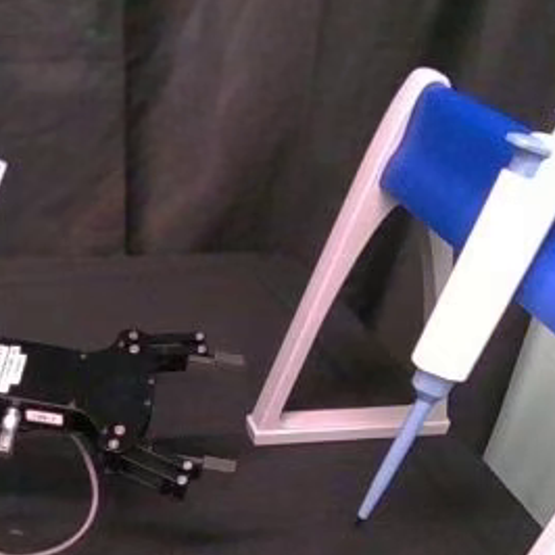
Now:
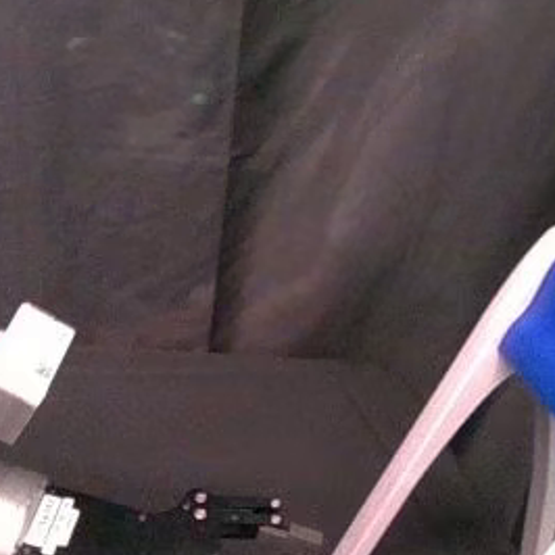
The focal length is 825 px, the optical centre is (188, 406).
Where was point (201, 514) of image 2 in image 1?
[135, 349]
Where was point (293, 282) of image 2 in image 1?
[197, 180]
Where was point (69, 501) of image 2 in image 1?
[16, 348]
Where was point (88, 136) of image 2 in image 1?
out of view
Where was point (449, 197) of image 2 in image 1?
[332, 84]
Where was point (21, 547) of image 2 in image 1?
out of view
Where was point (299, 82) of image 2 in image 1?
out of view
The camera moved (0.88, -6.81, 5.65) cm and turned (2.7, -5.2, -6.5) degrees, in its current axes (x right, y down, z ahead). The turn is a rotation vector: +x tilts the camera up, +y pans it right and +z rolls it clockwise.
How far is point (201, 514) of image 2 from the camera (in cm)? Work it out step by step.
Same point in image 1: (135, 349)
Lens distortion: small
With the camera's turn undone = (135, 349) rotated by (-2.7, 5.2, 6.5) degrees = (214, 387)
Disparity in y = 387 - 514 = -127 px
Pixels from centre = 387 - 406 = -19 px
Depth = (focal length × move down - pixels from centre × move ahead) / disparity = (825 × (-6.81) - (-19) × 5.65) / (-127) = (-5618.25 - (-107.35)) / (-127) = -5510.9 / (-127) = 43.4 cm
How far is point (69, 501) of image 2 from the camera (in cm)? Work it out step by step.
Same point in image 1: (16, 348)
Lens distortion: small
With the camera's turn undone = (16, 348) rotated by (-2.7, 5.2, 6.5) degrees = (98, 373)
Disparity in y = 373 - 501 = -128 px
Pixels from centre = 373 - 406 = -33 px
Depth = (focal length × move down - pixels from centre × move ahead) / disparity = (825 × (-6.81) - (-33) × 5.65) / (-128) = (-5618.25 - (-186.45)) / (-128) = -5431.8 / (-128) = 42.4 cm
